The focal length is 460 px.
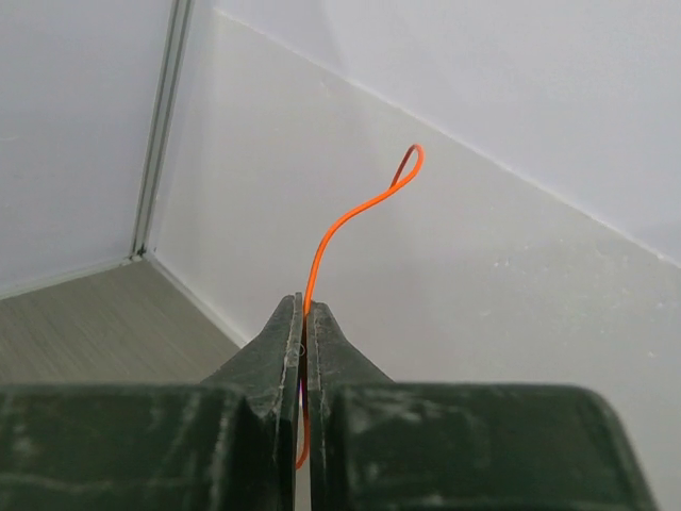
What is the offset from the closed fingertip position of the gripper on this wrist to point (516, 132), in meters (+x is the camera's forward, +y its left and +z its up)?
(0.481, -0.247, 0.182)

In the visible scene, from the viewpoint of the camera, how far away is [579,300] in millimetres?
636

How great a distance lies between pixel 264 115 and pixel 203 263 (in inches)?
14.85

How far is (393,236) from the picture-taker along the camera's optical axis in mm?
767

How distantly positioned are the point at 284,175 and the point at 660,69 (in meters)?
0.57

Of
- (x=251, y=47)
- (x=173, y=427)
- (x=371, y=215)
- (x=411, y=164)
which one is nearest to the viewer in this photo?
(x=173, y=427)

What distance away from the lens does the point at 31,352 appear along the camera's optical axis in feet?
2.55

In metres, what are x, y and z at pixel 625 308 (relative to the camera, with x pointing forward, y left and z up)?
(0.609, -0.365, -0.068)

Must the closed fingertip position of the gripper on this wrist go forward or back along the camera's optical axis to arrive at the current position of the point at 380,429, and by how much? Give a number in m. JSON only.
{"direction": "back", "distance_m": 0.116}

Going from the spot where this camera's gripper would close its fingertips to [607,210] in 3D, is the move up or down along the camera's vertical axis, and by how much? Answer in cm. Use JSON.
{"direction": "up", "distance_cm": 7.4}

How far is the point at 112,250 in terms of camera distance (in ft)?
3.61

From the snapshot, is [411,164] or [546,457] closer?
[546,457]

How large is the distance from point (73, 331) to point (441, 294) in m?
0.69

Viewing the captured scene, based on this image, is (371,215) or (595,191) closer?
(595,191)

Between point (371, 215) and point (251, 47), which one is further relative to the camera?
point (251, 47)

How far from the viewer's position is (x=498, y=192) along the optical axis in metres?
0.66

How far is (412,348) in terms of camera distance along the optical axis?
796 millimetres

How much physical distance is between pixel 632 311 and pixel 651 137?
0.705ft

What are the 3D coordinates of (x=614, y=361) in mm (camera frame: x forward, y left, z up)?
(630, -364, -141)

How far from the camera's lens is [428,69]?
67.4 centimetres

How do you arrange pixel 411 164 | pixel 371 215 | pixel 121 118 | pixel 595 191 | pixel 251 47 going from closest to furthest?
pixel 595 191
pixel 411 164
pixel 371 215
pixel 251 47
pixel 121 118

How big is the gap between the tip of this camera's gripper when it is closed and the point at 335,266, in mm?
693

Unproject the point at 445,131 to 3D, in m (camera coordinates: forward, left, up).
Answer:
(0.680, -0.152, 0.181)

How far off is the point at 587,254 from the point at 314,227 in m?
0.44

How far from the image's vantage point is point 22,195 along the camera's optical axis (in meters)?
0.84

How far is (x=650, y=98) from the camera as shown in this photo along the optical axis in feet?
1.79

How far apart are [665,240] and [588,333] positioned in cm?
15.3
